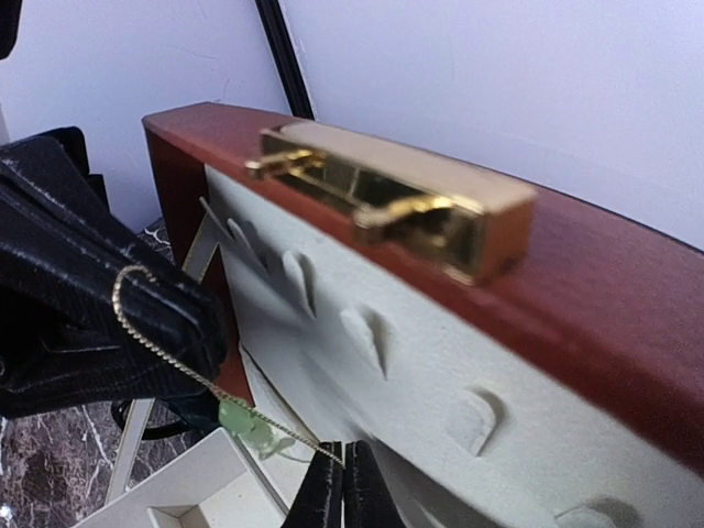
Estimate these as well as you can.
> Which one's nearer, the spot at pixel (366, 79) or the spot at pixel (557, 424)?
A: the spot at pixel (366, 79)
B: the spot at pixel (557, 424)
B
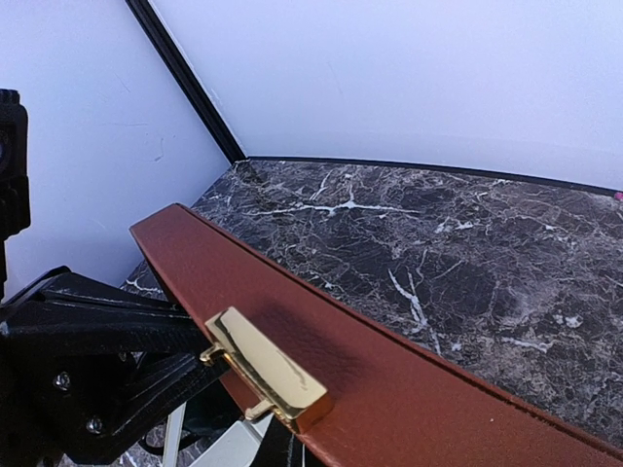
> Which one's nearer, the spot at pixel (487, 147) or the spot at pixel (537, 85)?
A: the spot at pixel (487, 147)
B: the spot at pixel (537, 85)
B
